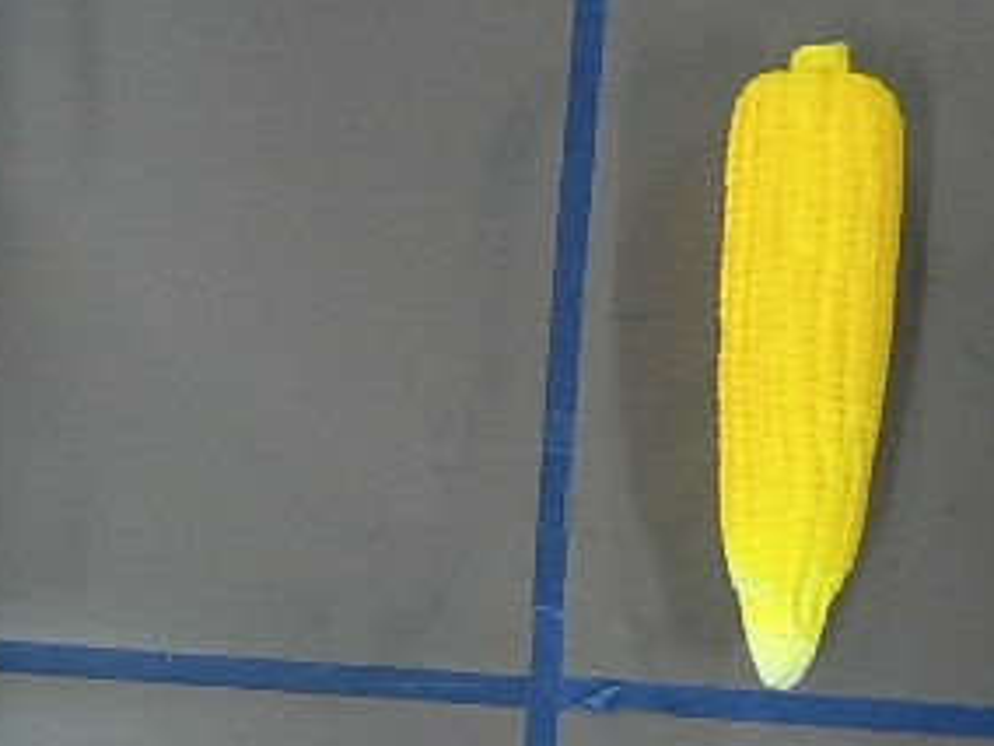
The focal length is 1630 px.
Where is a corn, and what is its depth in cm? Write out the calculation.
Location: (813, 155)
Opposite edges: (784, 688), (822, 48)
Apparent span = sqrt((822 - 784)^2 + (688 - 48)^2) = 641 px
Actual span: about 19.0 cm
Distance = focal length * actual span / apparent span = 1630 * 19.0 / 641 = 48.3 cm
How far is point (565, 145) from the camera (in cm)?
51.2
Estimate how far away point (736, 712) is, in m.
0.515
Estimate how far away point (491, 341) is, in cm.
51.4
